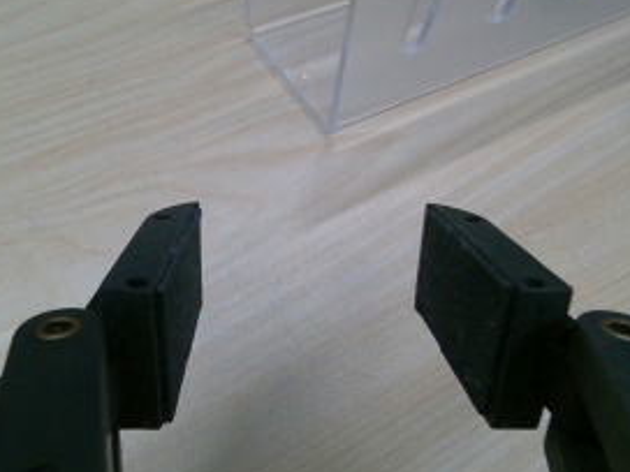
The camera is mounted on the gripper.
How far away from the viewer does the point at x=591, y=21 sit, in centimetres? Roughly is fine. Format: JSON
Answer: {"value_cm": 23}
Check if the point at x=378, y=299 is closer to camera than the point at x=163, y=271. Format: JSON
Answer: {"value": false}
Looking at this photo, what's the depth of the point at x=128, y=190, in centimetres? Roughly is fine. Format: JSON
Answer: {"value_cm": 16}
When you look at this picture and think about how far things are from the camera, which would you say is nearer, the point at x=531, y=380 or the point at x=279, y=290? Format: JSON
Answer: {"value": "point at x=531, y=380"}
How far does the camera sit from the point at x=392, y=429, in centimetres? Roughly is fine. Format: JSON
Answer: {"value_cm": 13}
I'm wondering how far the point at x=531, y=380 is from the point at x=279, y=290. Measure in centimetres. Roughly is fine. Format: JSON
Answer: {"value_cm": 8}
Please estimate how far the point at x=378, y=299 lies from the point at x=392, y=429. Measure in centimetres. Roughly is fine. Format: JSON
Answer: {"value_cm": 4}
